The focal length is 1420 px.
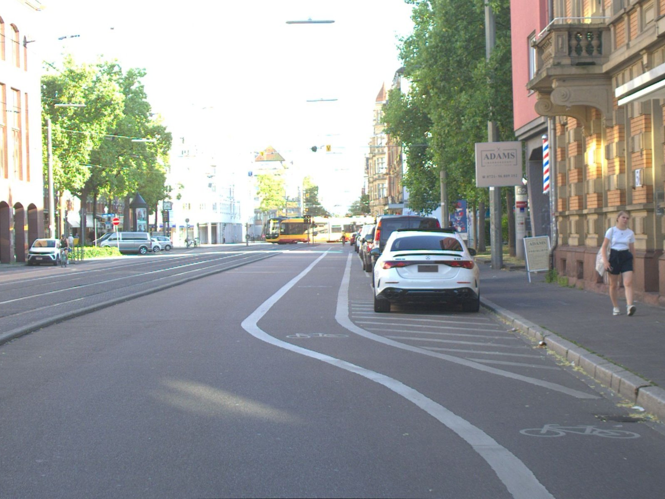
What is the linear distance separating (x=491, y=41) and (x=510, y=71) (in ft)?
9.37

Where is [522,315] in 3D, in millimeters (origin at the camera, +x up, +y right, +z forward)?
(-1106, 3191, 24031)

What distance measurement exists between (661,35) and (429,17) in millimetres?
48135

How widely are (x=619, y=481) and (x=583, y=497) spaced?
0.66 meters

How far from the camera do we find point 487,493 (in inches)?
333

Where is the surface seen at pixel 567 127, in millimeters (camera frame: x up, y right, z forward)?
(2977, 5796, 35179)

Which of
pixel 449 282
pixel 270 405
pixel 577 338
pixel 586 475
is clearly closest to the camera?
pixel 586 475

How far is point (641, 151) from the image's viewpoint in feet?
84.6

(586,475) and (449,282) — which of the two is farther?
(449,282)

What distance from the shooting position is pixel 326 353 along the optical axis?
59.4 feet

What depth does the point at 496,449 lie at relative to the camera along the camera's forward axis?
1030cm

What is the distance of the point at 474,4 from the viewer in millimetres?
48862

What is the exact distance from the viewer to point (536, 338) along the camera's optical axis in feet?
67.7

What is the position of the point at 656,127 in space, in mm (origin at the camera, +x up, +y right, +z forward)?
(2105, 5599, 24770)

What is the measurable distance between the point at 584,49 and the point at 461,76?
23.4 meters

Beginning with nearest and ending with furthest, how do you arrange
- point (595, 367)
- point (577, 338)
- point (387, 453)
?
point (387, 453) < point (595, 367) < point (577, 338)

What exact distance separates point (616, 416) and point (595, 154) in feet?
65.9

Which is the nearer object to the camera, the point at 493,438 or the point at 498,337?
the point at 493,438

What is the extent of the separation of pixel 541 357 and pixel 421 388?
404cm

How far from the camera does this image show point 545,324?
21592mm

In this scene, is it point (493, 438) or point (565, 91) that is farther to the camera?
point (565, 91)

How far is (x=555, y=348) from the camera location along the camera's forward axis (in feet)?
61.1

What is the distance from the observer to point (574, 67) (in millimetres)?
27605
